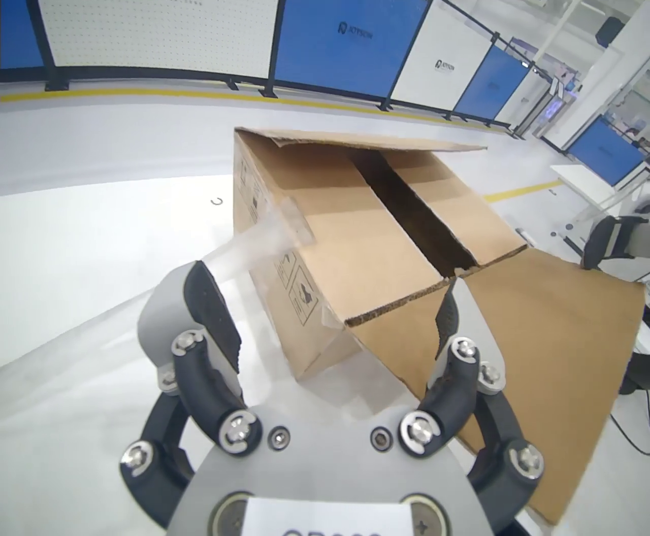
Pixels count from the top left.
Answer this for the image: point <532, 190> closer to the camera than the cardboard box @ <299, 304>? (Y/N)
N
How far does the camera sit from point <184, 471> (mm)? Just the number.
66
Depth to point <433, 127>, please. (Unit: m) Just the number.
3.137
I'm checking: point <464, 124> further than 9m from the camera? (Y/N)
N
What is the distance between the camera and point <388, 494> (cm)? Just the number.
4.8
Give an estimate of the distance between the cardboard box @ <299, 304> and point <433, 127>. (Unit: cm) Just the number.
376.0
